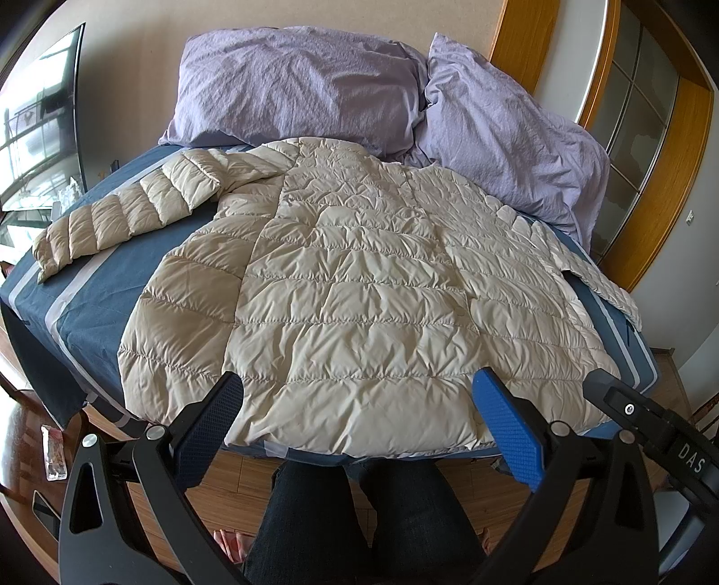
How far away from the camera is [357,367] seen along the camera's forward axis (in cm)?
17.7

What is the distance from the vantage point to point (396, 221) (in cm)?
31.9

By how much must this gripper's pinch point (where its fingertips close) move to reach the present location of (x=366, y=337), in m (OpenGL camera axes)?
(0.006, 0.003, -0.063)

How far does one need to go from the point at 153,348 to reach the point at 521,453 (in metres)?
0.217

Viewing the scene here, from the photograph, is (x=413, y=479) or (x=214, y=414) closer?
(x=214, y=414)

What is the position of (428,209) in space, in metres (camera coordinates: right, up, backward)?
(0.106, 0.126, -0.401)

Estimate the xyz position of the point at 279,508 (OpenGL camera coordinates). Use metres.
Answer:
(-0.115, -0.312, -0.296)

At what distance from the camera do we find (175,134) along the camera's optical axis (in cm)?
46.7

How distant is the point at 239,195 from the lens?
0.976ft

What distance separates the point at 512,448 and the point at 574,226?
2.669ft

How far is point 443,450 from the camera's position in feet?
0.518

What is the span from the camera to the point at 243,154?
1.326ft

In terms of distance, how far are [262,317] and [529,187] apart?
666mm

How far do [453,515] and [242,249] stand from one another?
444mm

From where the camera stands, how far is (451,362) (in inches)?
7.39

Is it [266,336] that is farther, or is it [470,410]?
[266,336]

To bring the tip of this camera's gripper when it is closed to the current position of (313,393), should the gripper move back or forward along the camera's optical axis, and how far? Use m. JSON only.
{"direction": "forward", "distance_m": 0.033}

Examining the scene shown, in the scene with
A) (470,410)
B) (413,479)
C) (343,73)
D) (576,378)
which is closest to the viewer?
(470,410)

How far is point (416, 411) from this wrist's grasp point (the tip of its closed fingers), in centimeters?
6.3

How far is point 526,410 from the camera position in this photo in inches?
2.79

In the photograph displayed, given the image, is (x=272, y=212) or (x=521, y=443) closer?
(x=521, y=443)

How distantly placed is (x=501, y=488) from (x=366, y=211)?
3.454 ft

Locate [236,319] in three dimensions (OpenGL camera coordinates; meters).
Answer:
(-0.093, -0.021, -0.195)

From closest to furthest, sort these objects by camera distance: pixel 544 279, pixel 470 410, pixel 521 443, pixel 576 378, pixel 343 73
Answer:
pixel 521 443, pixel 470 410, pixel 576 378, pixel 544 279, pixel 343 73

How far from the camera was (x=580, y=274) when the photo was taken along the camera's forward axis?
37.8cm

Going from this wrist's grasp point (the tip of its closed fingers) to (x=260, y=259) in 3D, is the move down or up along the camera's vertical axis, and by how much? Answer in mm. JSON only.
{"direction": "up", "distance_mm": 63}

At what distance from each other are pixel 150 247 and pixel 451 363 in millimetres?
321
